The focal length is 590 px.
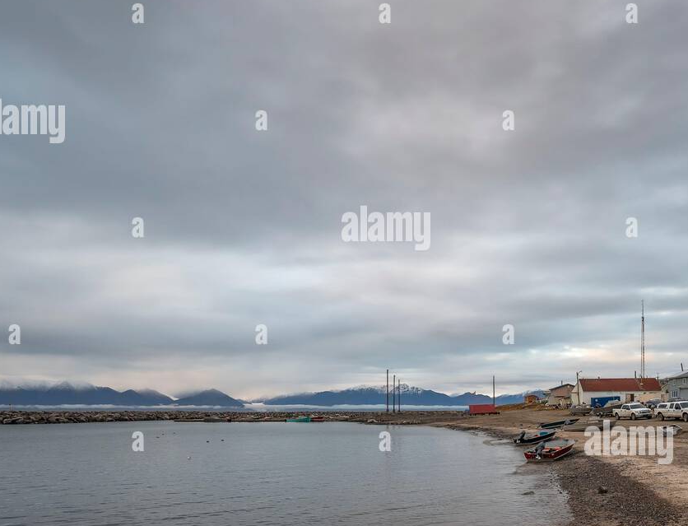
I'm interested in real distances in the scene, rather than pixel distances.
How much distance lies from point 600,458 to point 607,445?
9.58 meters

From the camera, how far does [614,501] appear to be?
2699 cm

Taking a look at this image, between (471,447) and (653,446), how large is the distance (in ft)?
95.5

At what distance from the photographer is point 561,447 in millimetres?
50655

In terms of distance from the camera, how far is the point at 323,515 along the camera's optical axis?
31.7 m

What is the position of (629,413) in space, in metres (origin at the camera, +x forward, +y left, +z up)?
(74.99, -37.86, -19.83)

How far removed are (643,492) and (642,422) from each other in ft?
147

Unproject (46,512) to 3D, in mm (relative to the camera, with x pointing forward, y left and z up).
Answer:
(36602, 17716, -14938)

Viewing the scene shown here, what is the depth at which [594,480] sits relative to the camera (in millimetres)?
35131

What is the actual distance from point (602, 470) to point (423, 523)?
56.2 feet

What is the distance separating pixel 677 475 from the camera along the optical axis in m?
30.6

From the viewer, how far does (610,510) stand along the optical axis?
2508 cm

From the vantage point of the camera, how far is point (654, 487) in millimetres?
28260

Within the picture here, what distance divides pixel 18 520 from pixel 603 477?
34089mm

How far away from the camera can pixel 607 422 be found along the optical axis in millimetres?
74054

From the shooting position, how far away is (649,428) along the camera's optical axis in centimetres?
5827

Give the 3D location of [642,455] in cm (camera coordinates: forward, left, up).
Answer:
(4329, -2284, -1468)
